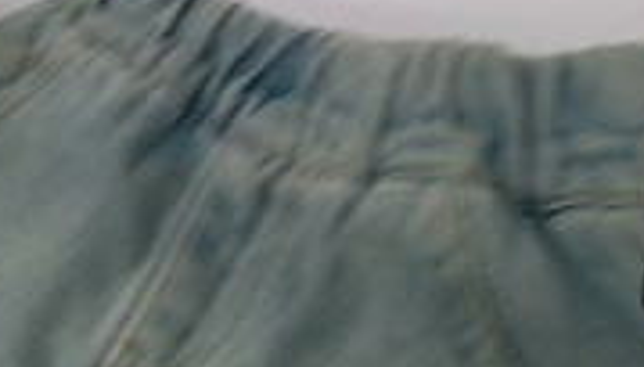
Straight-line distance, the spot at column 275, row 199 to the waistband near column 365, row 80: 4.5 cm.
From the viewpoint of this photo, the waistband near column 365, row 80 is 23.9 cm away.
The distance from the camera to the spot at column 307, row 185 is 23.5 cm.
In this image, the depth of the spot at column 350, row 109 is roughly 23.7 cm.
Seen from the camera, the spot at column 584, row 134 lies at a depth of 21.0 cm.
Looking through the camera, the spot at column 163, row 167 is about 24.1 cm away.
